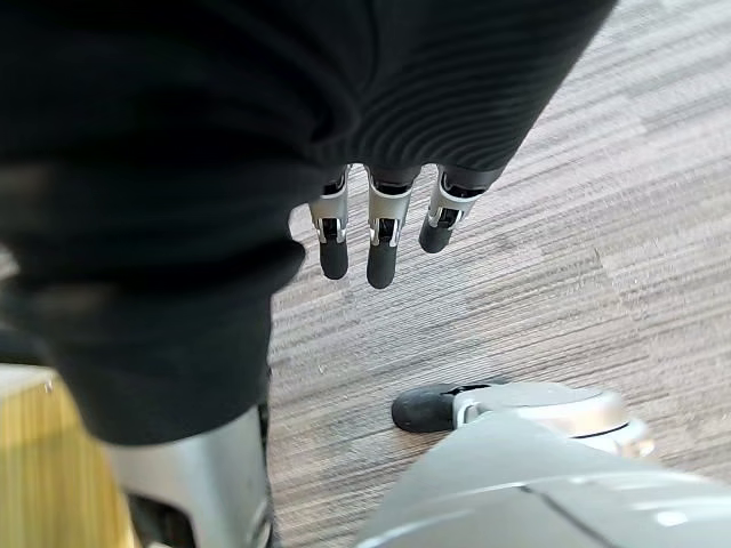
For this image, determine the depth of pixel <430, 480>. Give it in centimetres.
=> Its depth is about 14.9 centimetres.
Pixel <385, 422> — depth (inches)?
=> The depth is 20.9 inches.
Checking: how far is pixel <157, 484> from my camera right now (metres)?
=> The depth is 0.055 metres.
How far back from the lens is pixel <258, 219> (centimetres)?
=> 4.9 centimetres, roughly.
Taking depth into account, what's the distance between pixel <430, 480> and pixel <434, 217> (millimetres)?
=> Estimated: 114 millimetres.
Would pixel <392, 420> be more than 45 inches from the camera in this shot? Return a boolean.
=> false
